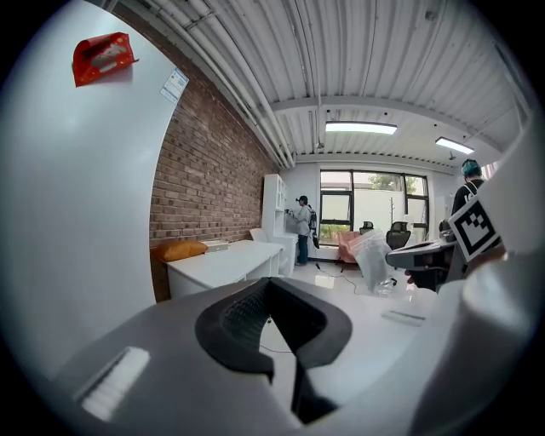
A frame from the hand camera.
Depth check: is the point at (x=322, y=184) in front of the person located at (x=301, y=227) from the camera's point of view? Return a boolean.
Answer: false
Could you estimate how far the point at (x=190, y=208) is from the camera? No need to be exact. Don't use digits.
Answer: one hundred one centimetres
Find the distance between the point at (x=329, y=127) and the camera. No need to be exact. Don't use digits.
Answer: one hundred sixty-six centimetres
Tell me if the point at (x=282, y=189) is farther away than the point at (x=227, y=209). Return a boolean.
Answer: true
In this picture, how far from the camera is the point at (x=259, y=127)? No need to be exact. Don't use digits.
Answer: one hundred eighty-three centimetres
